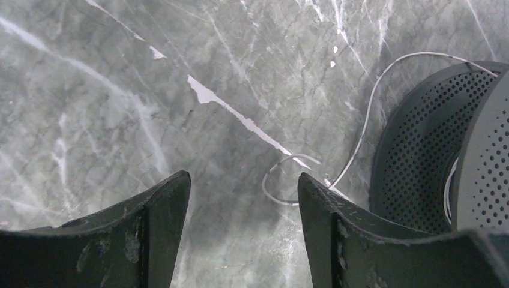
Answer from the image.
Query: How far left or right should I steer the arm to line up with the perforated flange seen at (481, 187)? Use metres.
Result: 0.113 m to the right
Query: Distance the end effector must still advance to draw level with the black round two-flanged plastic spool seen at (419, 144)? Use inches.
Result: approximately 1.6 in
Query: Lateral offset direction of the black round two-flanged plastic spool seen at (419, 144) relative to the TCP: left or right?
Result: right
